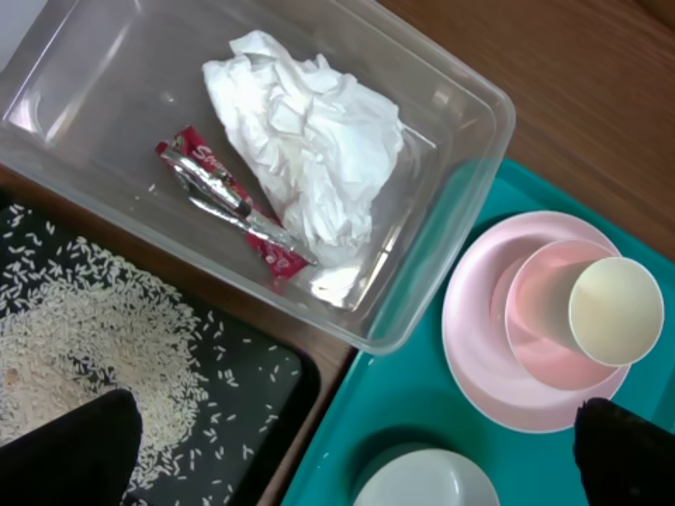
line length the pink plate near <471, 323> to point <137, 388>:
265mm.
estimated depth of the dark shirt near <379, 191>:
Not in the image.
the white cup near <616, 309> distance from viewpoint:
318mm.
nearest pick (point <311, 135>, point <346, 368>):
Point <311, 135>.
